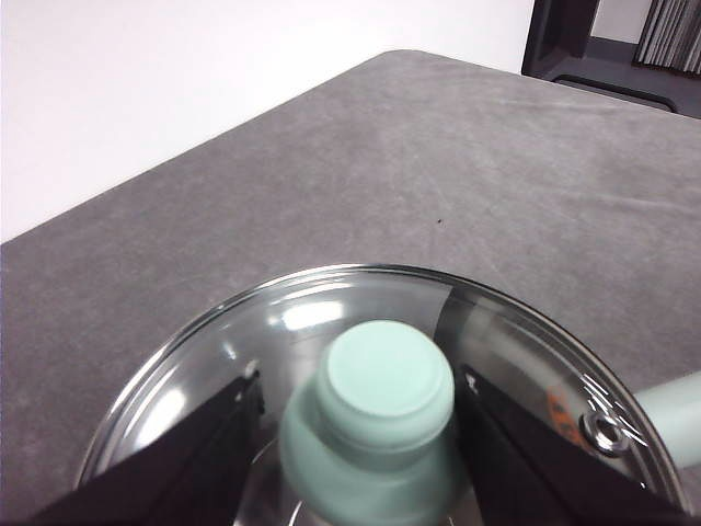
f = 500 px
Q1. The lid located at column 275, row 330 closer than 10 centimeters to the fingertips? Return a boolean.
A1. True

